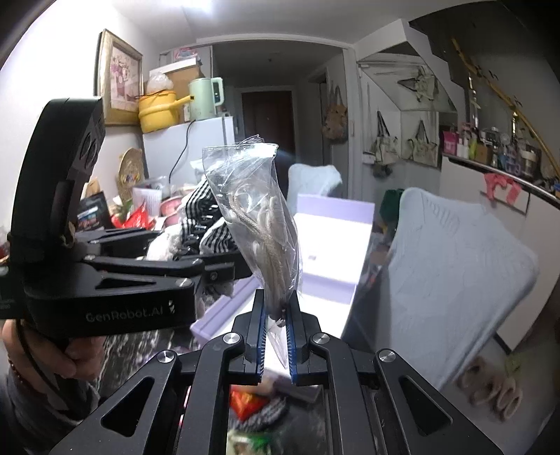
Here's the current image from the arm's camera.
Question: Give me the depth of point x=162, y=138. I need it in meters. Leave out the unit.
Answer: 0.941

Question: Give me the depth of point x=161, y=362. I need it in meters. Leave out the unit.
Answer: 0.059

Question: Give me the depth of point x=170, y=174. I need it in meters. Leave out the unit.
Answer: 1.034

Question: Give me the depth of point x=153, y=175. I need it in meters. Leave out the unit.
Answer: 1.019

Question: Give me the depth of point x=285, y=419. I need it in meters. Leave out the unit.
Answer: 0.221

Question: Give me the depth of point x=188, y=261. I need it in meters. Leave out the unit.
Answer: 0.104

